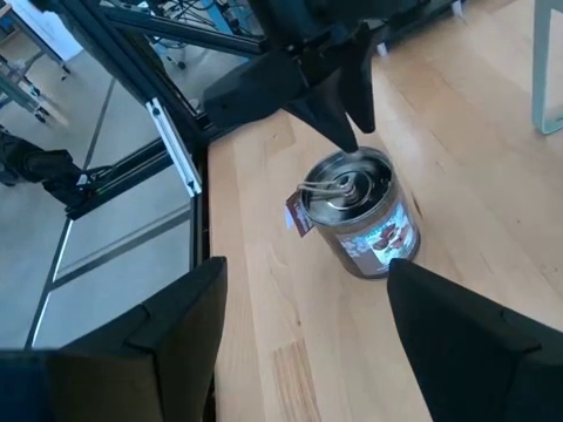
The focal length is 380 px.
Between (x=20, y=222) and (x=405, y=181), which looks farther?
(x=20, y=222)

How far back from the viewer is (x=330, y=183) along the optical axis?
0.299m

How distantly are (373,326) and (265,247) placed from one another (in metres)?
0.153

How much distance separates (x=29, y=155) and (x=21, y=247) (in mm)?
2560

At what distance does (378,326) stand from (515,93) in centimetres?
27.2

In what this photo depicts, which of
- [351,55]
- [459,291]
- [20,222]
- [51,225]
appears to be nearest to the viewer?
[459,291]

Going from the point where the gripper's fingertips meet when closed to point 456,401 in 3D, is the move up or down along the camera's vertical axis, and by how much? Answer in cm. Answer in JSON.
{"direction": "down", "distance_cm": 1.9}

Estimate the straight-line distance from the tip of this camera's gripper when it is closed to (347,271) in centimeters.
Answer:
25.3

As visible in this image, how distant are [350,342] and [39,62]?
560.9cm

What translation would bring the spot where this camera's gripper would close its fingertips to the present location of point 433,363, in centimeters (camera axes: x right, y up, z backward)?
(2.4, -1.5, 2.7)

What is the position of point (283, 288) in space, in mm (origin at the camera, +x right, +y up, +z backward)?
(2, -77, -376)

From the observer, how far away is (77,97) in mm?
4095

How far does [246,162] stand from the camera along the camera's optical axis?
53.4cm

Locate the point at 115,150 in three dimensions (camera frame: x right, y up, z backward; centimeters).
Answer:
(-124.6, 45.4, -282.9)

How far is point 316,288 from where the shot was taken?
0.359 metres

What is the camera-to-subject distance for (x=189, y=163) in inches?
21.49

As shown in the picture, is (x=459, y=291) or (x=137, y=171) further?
(x=137, y=171)

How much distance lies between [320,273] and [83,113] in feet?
13.218

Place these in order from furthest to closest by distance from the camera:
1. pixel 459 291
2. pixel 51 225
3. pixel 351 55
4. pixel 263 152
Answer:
pixel 51 225 > pixel 263 152 > pixel 351 55 > pixel 459 291

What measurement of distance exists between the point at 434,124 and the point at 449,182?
83mm

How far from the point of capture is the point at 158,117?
0.543m

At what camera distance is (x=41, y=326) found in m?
1.979

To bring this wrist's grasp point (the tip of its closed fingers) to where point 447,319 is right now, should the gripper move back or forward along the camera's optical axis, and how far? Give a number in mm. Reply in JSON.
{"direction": "back", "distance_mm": 33}

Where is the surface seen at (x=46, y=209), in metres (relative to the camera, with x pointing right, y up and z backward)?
(-1.783, 0.014, -2.844)

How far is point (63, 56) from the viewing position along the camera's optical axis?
485.6 centimetres

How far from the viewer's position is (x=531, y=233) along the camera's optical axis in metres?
0.295

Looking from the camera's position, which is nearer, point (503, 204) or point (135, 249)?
point (503, 204)
